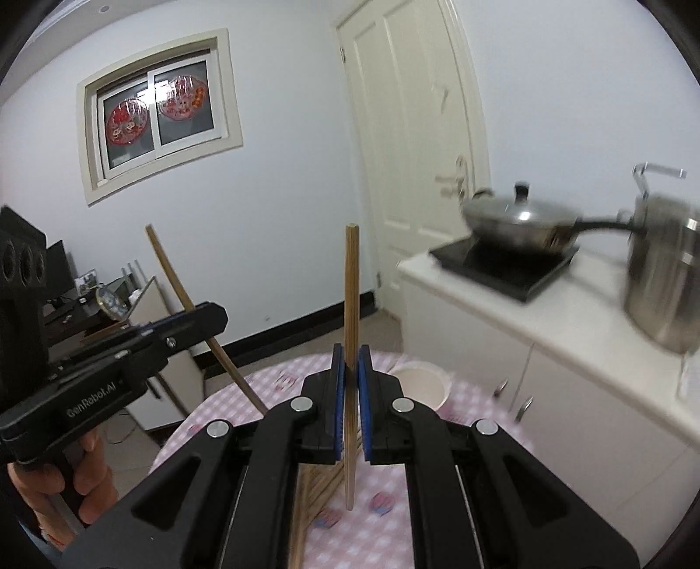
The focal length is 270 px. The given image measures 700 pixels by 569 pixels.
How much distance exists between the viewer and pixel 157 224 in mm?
1238

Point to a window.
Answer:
(162,109)

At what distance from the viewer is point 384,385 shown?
92 mm

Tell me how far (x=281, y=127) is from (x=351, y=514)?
66.54 inches

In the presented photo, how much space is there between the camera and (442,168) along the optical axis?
1.017 meters

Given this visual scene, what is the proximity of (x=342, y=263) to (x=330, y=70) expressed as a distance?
1328 mm

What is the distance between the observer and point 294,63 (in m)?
1.222

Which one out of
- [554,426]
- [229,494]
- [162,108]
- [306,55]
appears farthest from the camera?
[306,55]

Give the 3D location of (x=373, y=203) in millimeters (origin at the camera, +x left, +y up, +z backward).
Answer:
(-153, 506, -1614)

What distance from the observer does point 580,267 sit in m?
0.505

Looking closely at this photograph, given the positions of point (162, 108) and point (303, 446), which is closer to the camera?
point (303, 446)

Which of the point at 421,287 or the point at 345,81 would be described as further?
the point at 345,81

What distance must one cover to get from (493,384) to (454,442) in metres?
0.508

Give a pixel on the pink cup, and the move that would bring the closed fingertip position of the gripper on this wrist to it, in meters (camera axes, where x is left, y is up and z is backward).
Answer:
[421, 385], offset (-0.087, -0.084, -0.173)

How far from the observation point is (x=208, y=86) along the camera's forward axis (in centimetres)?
113.8

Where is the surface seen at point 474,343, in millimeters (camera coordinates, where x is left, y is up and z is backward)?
(-254, -118, -497)

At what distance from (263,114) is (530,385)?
1.690 meters

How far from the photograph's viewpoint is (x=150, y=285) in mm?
1130

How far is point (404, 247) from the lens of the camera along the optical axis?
1.486 m
